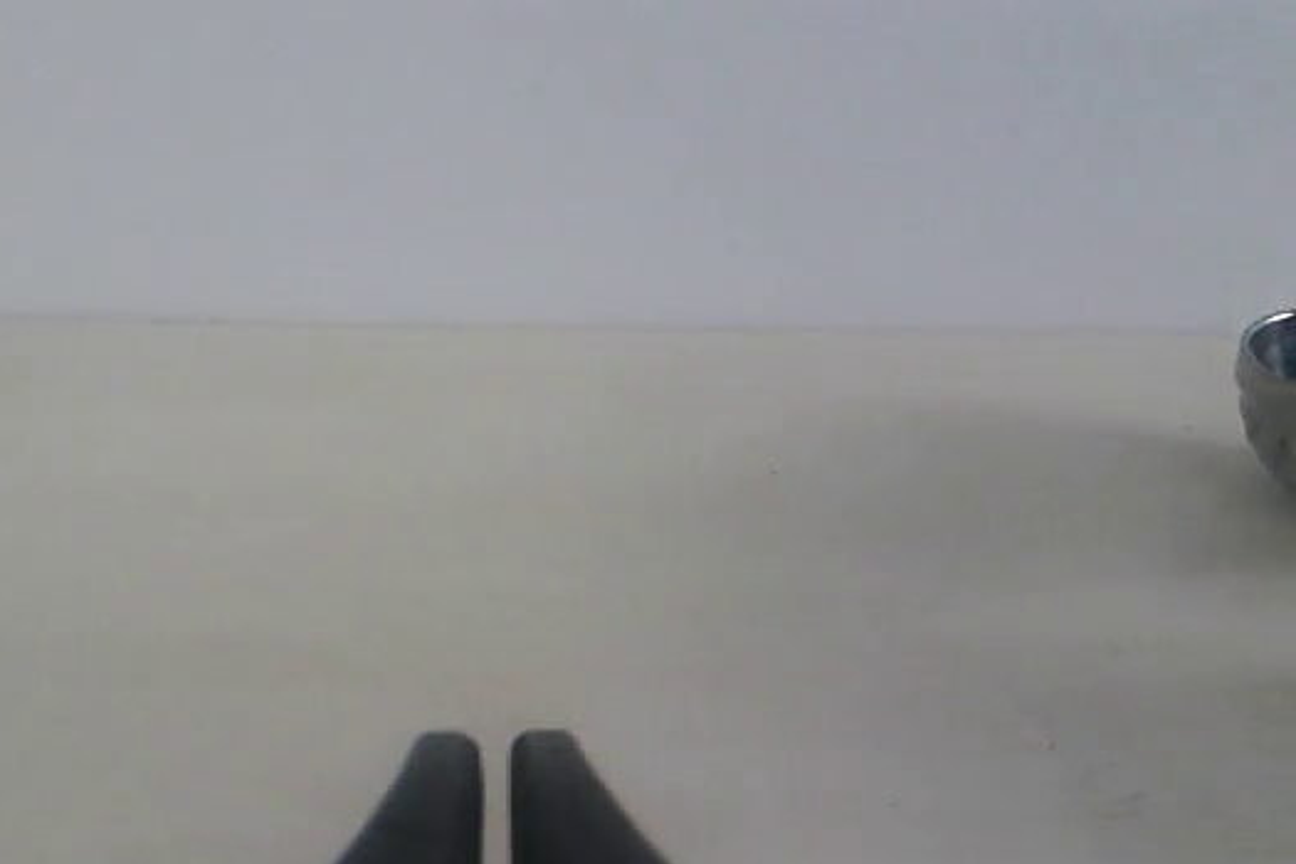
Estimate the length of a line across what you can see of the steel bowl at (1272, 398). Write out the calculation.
Real span ≈ 6.5 cm
Edges: (1265, 317), (1265, 467)
Span in pixels = 467 - 317 = 150 px
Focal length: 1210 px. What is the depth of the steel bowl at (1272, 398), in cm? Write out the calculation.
Depth = focal length × real span / span in pixels = 1210 × 6.5 / 150 = 52.4 cm
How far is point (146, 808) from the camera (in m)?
0.365
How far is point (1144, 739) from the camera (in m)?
0.396
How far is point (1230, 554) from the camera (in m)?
0.489
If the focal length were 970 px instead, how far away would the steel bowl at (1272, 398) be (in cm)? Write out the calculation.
Depth = focal length × real span / span in pixels = 970 × 6.5 / 150 = 42.0 cm
